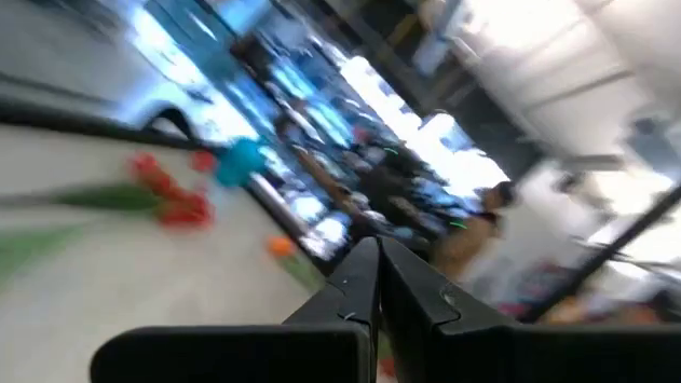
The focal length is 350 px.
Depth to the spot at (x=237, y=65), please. approximately 184 in
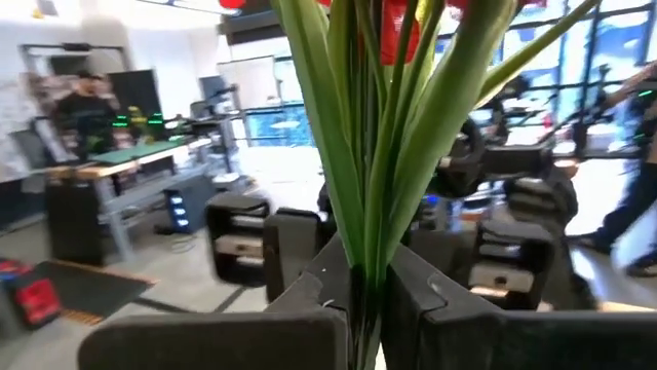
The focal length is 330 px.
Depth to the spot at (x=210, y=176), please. approximately 142 in
